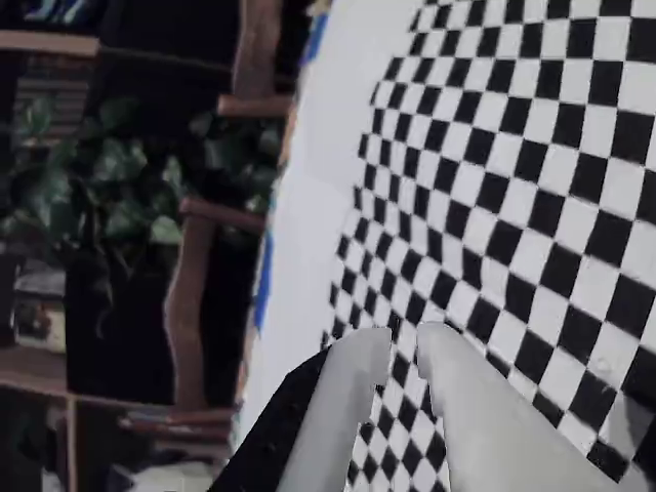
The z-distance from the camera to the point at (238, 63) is 66.2 cm.
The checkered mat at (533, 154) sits 23.9 cm from the camera.
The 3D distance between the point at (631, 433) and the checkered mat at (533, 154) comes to 13.0 cm.
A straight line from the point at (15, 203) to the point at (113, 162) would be 27.3 cm long.
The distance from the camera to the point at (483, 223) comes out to 26.7 cm.
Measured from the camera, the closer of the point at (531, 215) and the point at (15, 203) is the point at (531, 215).
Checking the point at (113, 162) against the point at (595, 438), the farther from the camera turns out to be the point at (113, 162).
